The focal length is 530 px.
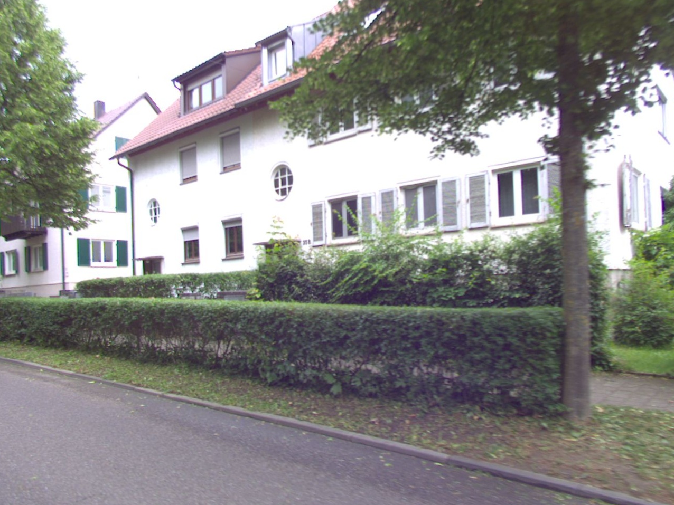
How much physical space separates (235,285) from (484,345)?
36.3 ft

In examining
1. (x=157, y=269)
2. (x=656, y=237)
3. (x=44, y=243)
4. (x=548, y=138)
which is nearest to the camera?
(x=548, y=138)

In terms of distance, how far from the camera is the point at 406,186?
1310 centimetres

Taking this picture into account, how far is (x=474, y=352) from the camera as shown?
18.6 ft

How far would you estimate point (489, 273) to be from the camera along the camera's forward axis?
8465 mm

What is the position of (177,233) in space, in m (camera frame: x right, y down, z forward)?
(-5.91, -0.67, 19.43)

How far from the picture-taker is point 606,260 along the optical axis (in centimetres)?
771

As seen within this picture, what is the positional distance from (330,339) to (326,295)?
14.5 feet

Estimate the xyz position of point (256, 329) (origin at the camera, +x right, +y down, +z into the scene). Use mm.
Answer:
(-1050, 986, 6876)

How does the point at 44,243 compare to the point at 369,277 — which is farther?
the point at 44,243

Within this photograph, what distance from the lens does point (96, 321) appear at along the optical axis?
973 cm

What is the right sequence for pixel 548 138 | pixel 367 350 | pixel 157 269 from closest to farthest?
pixel 548 138
pixel 367 350
pixel 157 269

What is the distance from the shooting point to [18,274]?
97.6 feet

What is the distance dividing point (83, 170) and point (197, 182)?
468 centimetres

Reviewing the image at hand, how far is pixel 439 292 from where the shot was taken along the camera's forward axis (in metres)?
8.78

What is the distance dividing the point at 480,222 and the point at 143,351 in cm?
743

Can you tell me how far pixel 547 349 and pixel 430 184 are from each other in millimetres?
8464

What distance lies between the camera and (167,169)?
65.5 ft

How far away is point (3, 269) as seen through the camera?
102ft

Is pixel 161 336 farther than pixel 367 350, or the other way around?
pixel 161 336

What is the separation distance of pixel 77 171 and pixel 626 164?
13164mm

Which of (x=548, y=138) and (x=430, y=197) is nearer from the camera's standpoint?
(x=548, y=138)

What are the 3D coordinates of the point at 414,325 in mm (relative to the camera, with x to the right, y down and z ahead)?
(803, 737, 5470)
